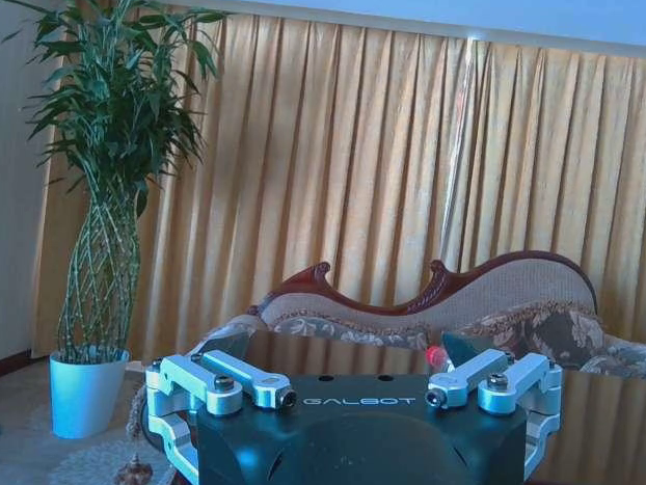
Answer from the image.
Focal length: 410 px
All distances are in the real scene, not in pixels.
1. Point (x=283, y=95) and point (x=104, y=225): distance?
1.331 metres.
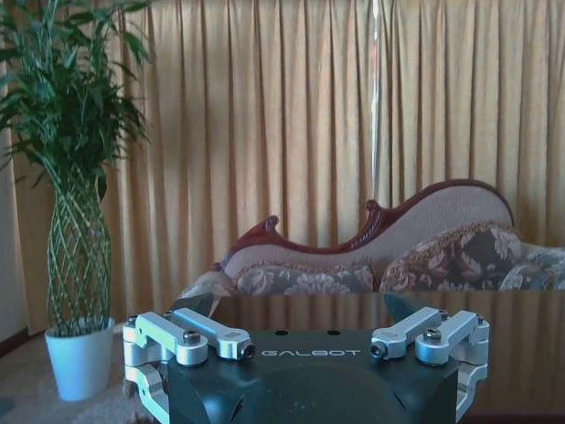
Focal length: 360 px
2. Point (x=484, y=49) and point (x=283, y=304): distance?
2.595 metres.
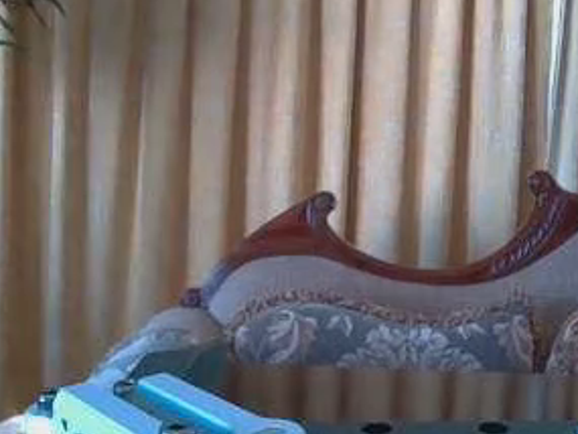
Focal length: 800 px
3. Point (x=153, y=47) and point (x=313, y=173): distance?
0.645 metres.
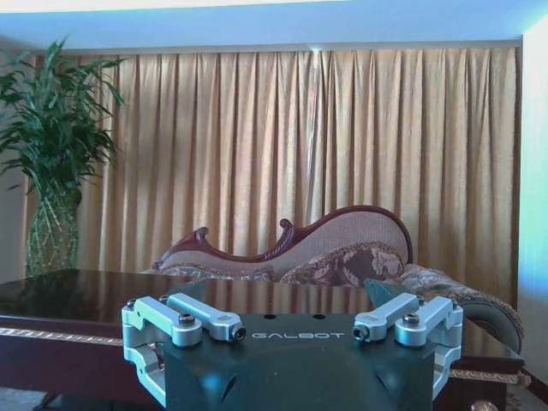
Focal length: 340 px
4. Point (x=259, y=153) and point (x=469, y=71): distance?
1.804 metres.
